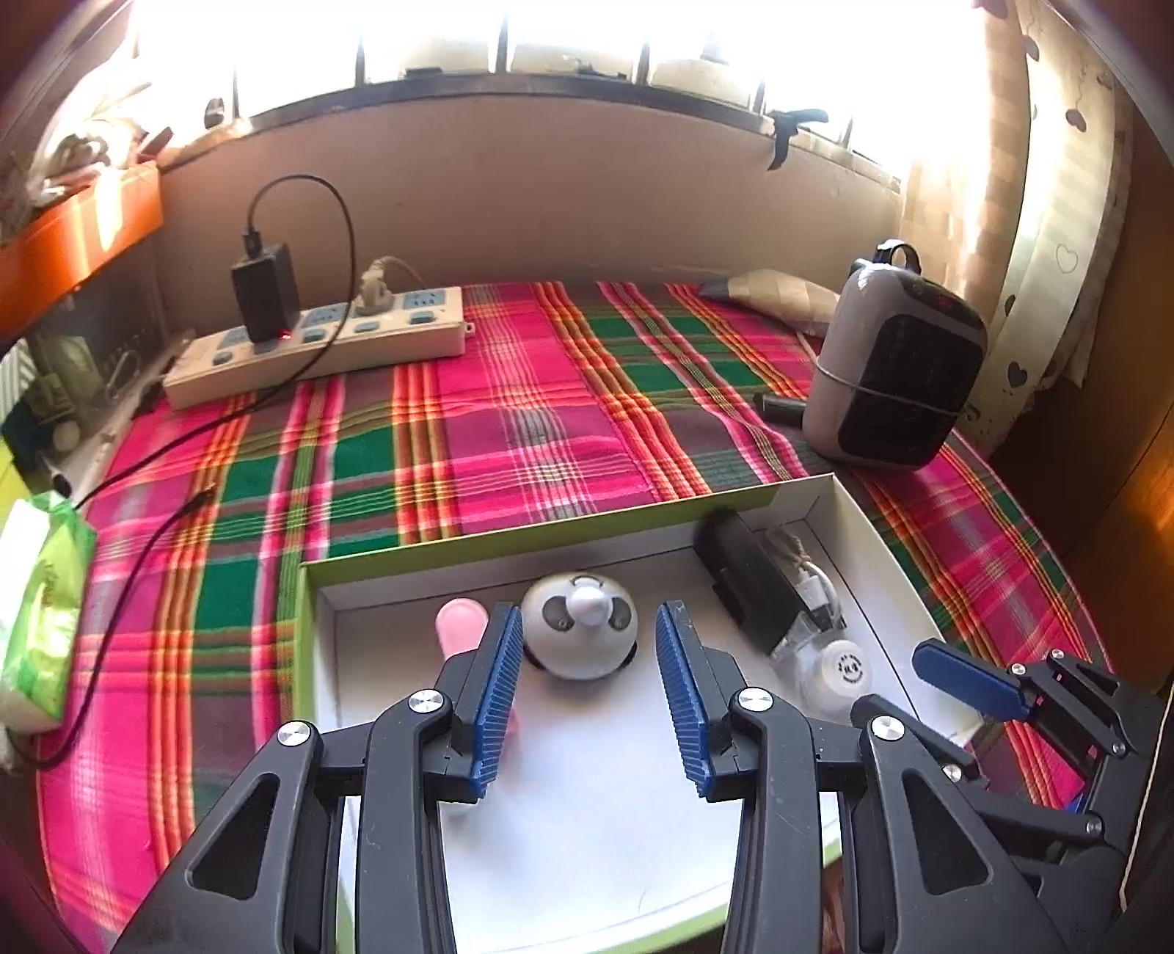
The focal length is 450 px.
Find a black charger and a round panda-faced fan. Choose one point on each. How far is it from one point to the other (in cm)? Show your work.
Black charger: at (264, 295), depth ~ 23.7 cm
Round panda-faced fan: at (579, 624), depth ~ 15.4 cm
Difference in the image plane ~ 29.4 cm
Depth difference = 23.7 - 15.4 = 8.3 cm
Total distance = sqrt(difference in the image plane**2 + depth difference**2) = sqrt(29.4**2 + 8.3**2) = 30.5 cm
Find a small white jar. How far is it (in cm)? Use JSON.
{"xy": [837, 672], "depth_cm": 15.0}
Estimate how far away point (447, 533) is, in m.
0.199
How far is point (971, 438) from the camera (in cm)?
33.9
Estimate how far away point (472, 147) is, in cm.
32.4
